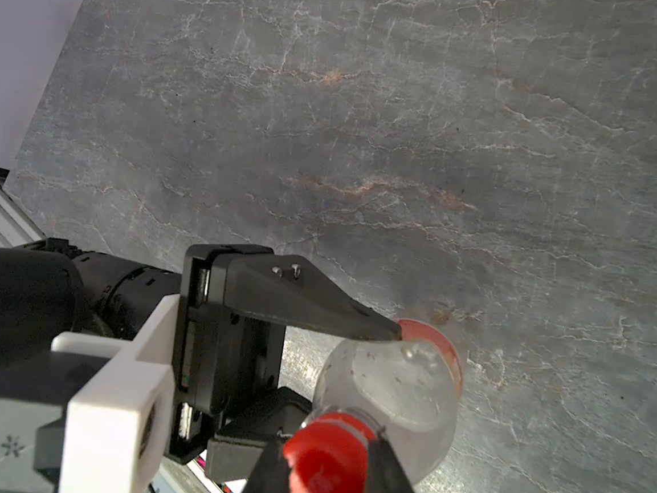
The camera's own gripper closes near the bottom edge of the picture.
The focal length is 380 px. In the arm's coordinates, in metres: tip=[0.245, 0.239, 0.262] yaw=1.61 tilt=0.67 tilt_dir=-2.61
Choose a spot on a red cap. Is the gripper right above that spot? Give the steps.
Red cap: at (325, 451)
Where the gripper would land: (336, 454)
Offset right in the picture ≈ -0.003 m
Offset up in the picture ≈ 0.000 m
Picture right, in the arm's axes = (cos(yaw), sin(yaw)) = (cos(1.61), sin(1.61)) = (-0.039, 0.999)
Picture up, in the arm's axes = (-sin(yaw), cos(yaw)) = (-0.999, -0.039)
Move = offset right × picture right + offset up × picture up = -0.003 × (-0.039, 0.999) + 0.000 × (-0.999, -0.039) = (0.000, -0.003) m
New position = tip + move = (0.245, 0.239) + (0.000, -0.003) = (0.245, 0.236) m
Length of the move = √(0.000² + (-0.003)²) = 0.003 m
Lined up (within 0.02 m)? 0.003 < 0.02, so yes
